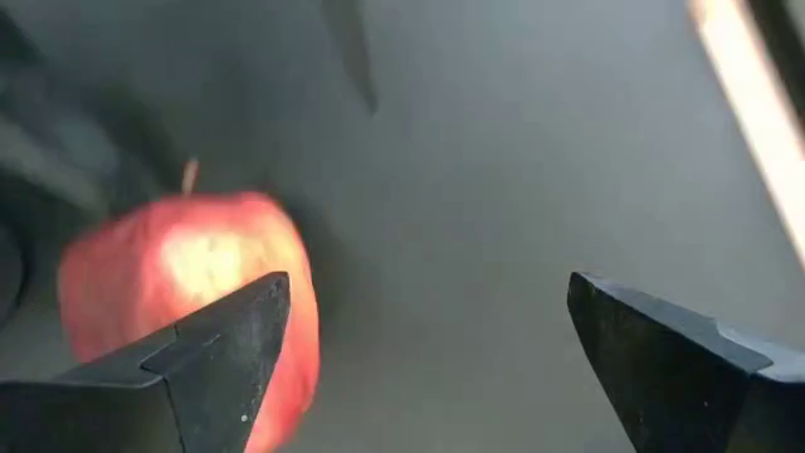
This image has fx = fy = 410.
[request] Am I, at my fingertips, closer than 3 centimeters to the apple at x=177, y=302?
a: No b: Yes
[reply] a
